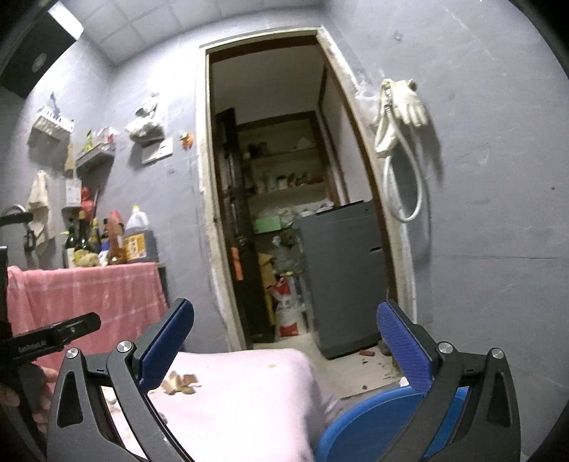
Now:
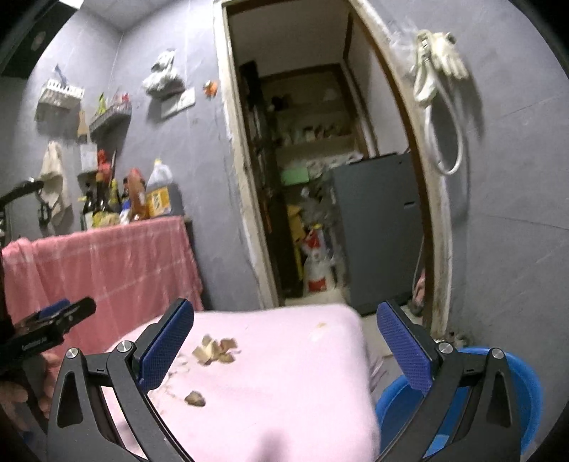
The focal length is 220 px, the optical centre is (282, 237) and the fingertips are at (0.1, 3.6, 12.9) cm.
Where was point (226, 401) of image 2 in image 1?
[185, 422]
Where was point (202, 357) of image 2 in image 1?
[167, 388]
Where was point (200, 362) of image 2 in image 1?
[166, 392]
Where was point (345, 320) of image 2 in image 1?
[294, 363]
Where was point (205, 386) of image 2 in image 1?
[168, 410]
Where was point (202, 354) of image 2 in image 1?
[167, 386]
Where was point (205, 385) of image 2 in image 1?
[168, 409]
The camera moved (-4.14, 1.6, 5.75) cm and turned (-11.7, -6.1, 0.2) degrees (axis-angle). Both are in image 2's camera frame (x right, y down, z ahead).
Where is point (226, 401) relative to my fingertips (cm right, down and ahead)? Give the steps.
Match in image 1: (185, 422)
Lens distortion: too large to triangulate
Depth by eye ~ 18.2 cm
Right of the camera ~ -6.1 cm
Down from the camera ~ 17.8 cm
From the fingertips = (right, down, depth) - fingertips = (-6.1, 17.8, 18.2) - (0.1, 3.6, 12.9) = (-6.2, 14.2, 5.3) cm
Between the fingers? no
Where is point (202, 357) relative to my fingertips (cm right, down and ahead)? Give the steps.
Match in image 1: (167, 388)
Lens distortion: too large to triangulate
Depth by eye ~ 26.7 cm
Right of the camera ~ -11.6 cm
Down from the camera ~ 17.4 cm
From the fingertips = (right, down, depth) - fingertips = (-11.6, 17.4, 26.7) - (0.1, 3.6, 12.9) = (-11.7, 13.8, 13.8) cm
Between the fingers? no
